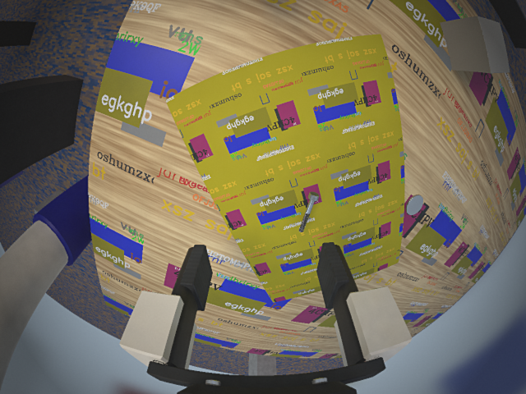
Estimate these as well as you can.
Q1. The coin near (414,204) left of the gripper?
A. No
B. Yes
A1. A

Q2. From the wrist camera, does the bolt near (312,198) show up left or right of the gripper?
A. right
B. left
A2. A

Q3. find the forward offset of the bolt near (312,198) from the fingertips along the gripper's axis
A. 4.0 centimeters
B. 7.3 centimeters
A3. A

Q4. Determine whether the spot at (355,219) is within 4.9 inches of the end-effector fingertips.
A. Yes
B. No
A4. A

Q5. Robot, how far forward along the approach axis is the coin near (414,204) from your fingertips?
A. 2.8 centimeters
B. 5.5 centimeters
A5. B

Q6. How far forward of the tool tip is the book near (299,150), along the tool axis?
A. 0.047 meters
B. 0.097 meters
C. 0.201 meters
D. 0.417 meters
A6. A

